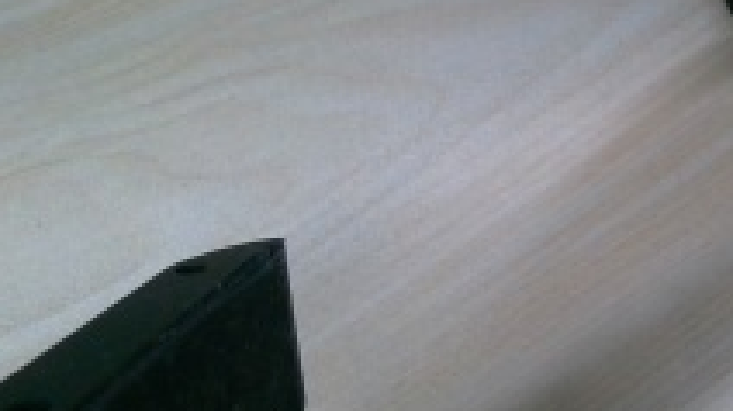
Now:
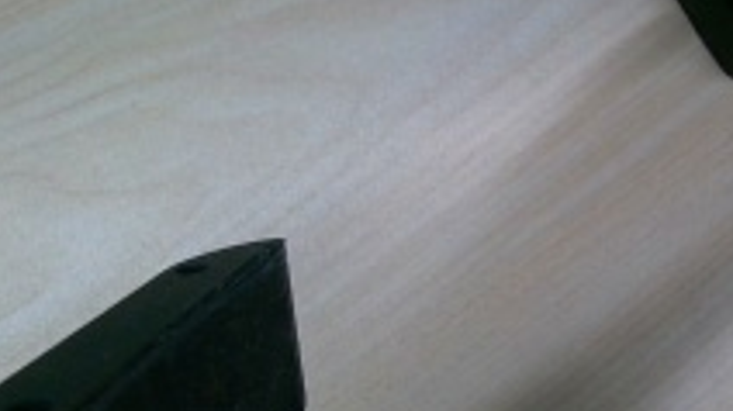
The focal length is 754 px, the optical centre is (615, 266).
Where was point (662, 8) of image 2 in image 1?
[724, 33]
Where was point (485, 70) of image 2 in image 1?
[557, 82]
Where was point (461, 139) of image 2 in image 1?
[532, 145]
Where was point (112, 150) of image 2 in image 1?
[211, 137]
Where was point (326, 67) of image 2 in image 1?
[410, 71]
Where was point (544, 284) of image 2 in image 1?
[604, 286]
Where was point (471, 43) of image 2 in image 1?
[545, 56]
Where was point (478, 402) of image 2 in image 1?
[539, 393]
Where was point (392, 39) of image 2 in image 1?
[471, 49]
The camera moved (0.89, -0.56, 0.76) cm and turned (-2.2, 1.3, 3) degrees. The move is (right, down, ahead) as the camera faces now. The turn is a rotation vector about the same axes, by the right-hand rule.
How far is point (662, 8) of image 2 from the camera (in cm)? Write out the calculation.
Match in image 1: (724, 33)
Lens distortion: small
Without the rotation = (724, 33) rotated by (2.2, -1.3, -3) degrees = (695, -3)
Parallax in x = 695 - 662 = 33 px
Pixels from centre = 695 - 615 = 80 px
Depth = (focal length * move right - pixels from centre * move ahead) / parallax = (754 * 0.89 - 80 * 0.76) / 33 = (671.06 - 60.8) / 33 = 610.26 / 33 = 18.5 cm
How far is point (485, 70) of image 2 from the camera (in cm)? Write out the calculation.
Match in image 1: (557, 82)
Lens distortion: small
Without the rotation = (557, 82) rotated by (2.2, -1.3, -3) degrees = (529, 54)
Parallax in x = 529 - 485 = 44 px
Pixels from centre = 529 - 615 = -86 px
Depth = (focal length * move right - pixels from centre * move ahead) / parallax = (754 * 0.89 - (-86) * 0.76) / 44 = (671.06 - (-65.36)) / 44 = 736.42 / 44 = 16.7 cm
